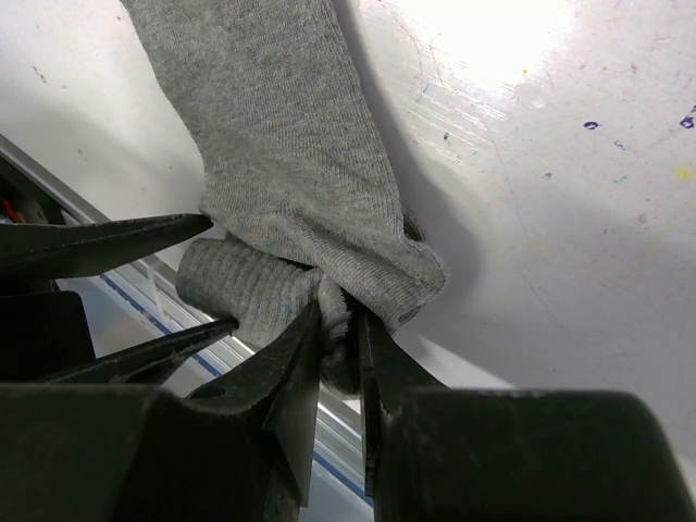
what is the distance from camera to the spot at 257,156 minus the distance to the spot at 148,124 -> -1.6 inches
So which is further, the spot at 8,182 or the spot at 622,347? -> the spot at 8,182
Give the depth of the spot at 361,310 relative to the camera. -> 5.2 inches
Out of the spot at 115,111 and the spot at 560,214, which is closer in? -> the spot at 560,214
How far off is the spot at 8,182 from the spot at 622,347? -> 15.2 inches
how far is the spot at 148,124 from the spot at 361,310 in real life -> 4.7 inches
